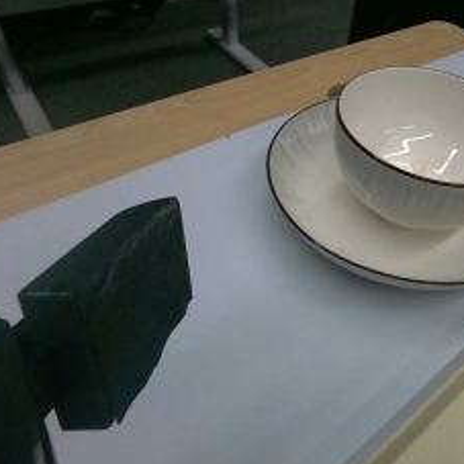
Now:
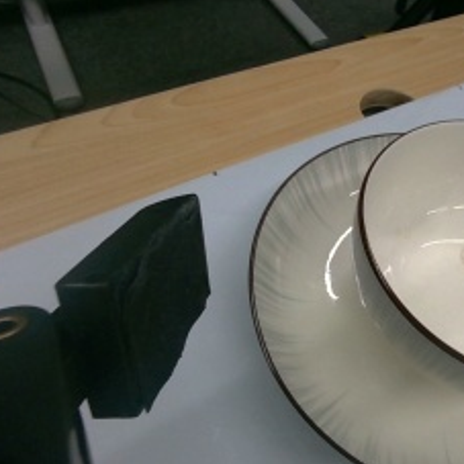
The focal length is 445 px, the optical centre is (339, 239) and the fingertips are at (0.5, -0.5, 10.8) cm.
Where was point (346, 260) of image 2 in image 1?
[331, 174]
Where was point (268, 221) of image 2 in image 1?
[275, 149]
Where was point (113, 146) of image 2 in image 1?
[143, 130]
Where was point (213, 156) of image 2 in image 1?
[221, 132]
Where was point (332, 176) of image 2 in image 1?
[314, 125]
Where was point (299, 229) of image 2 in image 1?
[295, 159]
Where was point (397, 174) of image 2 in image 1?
[360, 103]
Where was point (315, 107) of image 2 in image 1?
[293, 98]
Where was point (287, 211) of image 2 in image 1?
[286, 145]
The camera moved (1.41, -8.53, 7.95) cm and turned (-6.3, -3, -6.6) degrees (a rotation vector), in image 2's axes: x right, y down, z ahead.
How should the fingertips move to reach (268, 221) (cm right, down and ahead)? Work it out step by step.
Same point in image 1: (275, 149)
Lens distortion: small
Without the rotation = (275, 149) rotated by (6.3, 3, 6.6) degrees = (311, 92)
Shift in y = 92 − 221 = -129 px
Pixels from centre = 92 − 239 = -147 px
Depth = (focal length × move down − pixels from centre × move ahead) / shift = (445 × (-8.53) − (-147) × 7.95) / (-129) = (-3795.85 − (-1168.65)) / (-129) = -2627.2 / (-129) = 20.4 cm
Right of the camera = (x − centre x) × depth / focal length = (268 − 339) × 20.4 / 445 = -3.3 cm
Down from the camera = (y − centre y) × depth / focal length = (221 − 239) × 20.4 / 445 = -0.8 cm
From the fingertips = (right, down, depth) − fingertips = (-3.3, -0.8, 20.4) − (0.5, -0.5, 10.8) = (-3.8, -0.3, 9.6) cm
If I closed now, would that point be between the fingertips? no
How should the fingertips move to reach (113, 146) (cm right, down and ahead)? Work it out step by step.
Same point in image 1: (143, 130)
Lens distortion: small
Without the rotation = (143, 130) rotated by (6.3, 3, 6.6) degrees = (180, 58)
Shift in y = 58 − 146 = -88 px
Pixels from centre = 58 − 239 = -181 px
Depth = (focal length × move down − pixels from centre × move ahead) / shift = (445 × (-8.53) − (-181) × 7.95) / (-88) = (-3795.85 − (-1438.95)) / (-88) = -2356.9 / (-88) = 26.8 cm
Right of the camera = (x − centre x) × depth / focal length = (113 − 339) × 26.8 / 445 = -13.6 cm
Down from the camera = (y − centre y) × depth / focal length = (146 − 239) × 26.8 / 445 = -5.6 cm
From the fingertips = (right, down, depth) − fingertips = (-13.6, -5.6, 26.8) − (0.5, -0.5, 10.8) = (-14.1, -5.1, 16.0) cm
If I closed now, would that point be between the fingertips? no
